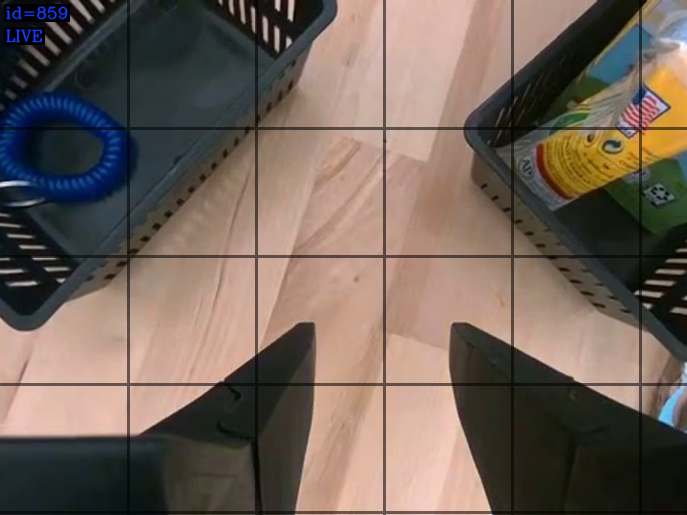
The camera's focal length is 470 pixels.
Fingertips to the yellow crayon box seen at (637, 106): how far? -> 3.8 inches
